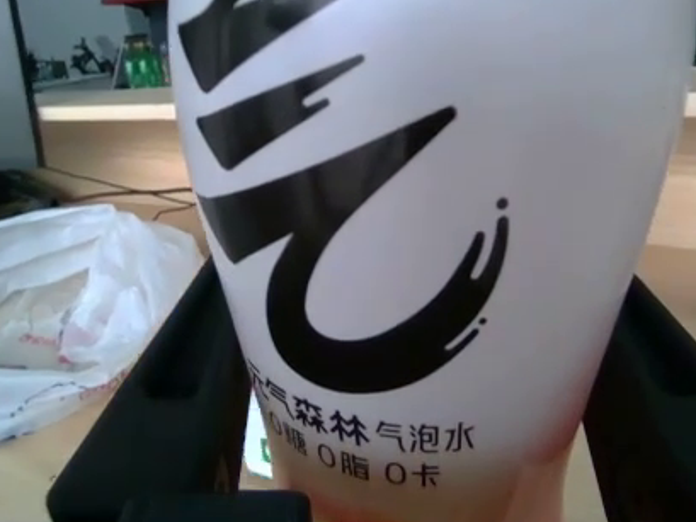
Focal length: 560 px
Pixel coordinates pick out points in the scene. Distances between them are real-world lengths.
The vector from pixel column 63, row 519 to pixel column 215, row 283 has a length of 4.6 centimeters.
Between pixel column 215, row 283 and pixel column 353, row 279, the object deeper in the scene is pixel column 215, row 283.
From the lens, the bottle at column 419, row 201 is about 6.3 centimeters away.
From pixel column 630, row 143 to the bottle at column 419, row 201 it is 2.6 centimeters.
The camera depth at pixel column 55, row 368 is 49.2 centimeters.
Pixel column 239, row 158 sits 6.8 centimeters from the camera.
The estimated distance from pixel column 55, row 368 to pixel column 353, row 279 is 50.2 centimeters.
